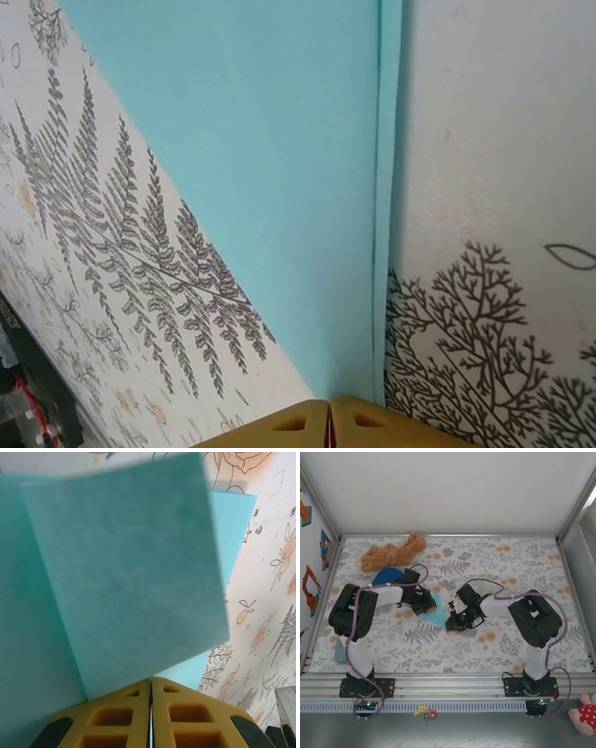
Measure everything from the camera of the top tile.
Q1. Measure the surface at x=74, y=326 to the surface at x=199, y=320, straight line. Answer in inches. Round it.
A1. 5 in

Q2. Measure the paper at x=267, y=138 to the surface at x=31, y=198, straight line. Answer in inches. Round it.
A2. 7 in

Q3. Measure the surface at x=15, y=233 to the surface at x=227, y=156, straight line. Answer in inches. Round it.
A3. 8 in

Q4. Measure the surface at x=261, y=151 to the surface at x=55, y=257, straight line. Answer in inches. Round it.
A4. 7 in

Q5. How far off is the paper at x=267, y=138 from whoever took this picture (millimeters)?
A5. 79 mm

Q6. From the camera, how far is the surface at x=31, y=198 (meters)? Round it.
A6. 0.21 m

